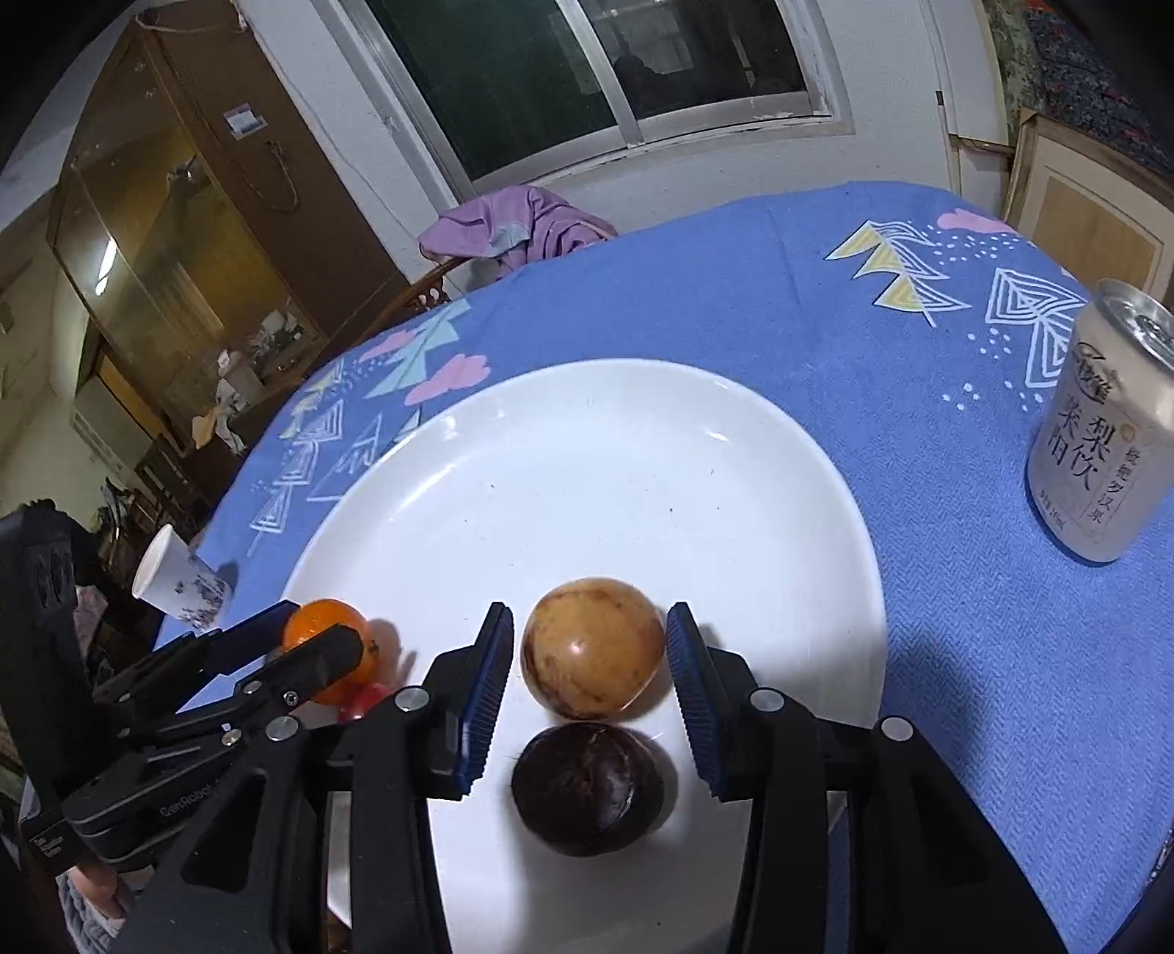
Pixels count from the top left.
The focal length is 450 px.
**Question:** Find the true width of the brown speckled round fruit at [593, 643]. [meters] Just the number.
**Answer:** 0.04

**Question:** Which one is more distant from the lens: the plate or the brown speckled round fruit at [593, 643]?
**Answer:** plate

